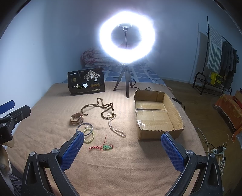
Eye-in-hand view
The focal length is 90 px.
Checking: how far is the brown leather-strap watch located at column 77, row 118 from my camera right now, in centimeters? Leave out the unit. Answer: 38.7
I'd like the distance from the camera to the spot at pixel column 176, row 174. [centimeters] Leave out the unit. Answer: 19.2
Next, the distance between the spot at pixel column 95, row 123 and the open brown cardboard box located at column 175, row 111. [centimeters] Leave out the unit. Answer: 34.6
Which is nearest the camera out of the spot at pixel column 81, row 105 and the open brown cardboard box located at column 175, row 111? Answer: open brown cardboard box located at column 175, row 111
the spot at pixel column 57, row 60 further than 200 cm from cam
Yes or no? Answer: No.
